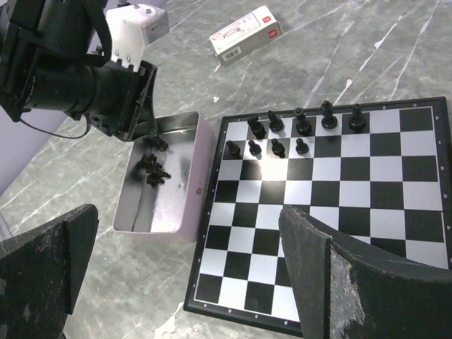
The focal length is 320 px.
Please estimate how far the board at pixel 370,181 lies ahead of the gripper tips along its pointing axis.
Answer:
5.5in
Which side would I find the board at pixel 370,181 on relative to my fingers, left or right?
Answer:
Right
